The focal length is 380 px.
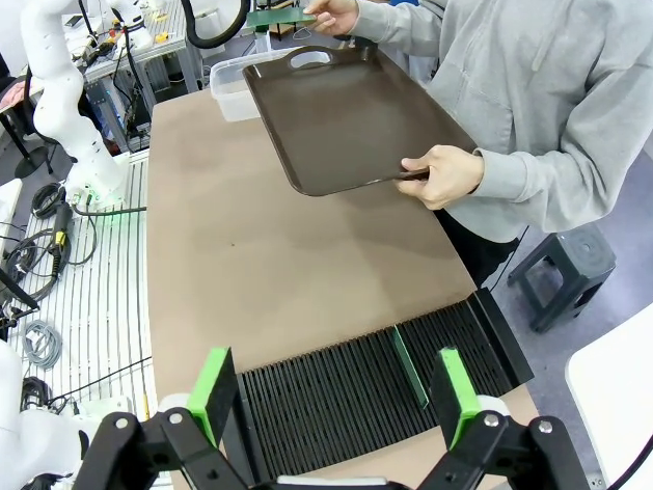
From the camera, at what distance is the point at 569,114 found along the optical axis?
48.3 cm

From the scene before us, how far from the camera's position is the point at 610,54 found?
35.9 centimetres

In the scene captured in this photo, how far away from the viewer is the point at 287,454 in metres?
0.480

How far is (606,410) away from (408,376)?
39.8 cm

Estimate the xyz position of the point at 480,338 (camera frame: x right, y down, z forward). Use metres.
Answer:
(0.256, 0.156, 0.570)

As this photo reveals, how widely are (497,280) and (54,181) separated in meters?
2.878

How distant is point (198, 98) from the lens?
1031mm

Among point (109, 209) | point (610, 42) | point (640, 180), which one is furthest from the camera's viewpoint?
point (640, 180)

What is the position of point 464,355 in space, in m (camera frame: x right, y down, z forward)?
(0.224, 0.178, 0.556)

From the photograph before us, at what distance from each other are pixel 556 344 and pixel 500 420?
68.00 inches

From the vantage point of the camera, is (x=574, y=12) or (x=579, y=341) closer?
(x=574, y=12)

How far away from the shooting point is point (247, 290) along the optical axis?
66.1cm

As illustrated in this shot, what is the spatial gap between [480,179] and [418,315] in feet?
0.848

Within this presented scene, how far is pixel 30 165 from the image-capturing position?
7.550ft

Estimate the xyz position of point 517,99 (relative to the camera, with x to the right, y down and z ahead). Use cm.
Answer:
(30.7, -23.6, 51.3)

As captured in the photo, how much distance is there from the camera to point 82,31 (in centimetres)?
185.8

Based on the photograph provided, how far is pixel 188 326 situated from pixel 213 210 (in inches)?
10.47

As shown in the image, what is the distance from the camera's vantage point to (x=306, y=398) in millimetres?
530

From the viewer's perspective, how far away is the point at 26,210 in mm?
2027

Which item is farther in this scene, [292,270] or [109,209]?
[109,209]

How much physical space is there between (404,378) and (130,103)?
2.456 m

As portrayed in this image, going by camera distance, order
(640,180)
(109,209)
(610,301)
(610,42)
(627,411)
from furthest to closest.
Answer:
(640,180) > (610,301) > (109,209) > (627,411) > (610,42)
